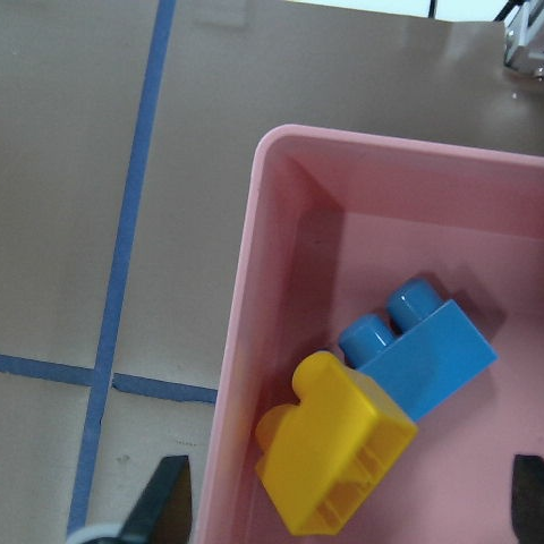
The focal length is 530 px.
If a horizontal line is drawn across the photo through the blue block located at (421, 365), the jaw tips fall below it.
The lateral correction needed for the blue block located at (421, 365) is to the right.
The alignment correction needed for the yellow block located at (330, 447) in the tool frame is 0.6 cm to the left and 2.1 cm down.
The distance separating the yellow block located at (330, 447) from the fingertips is 6.2 cm.
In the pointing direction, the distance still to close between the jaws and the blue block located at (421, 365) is 10.3 cm.
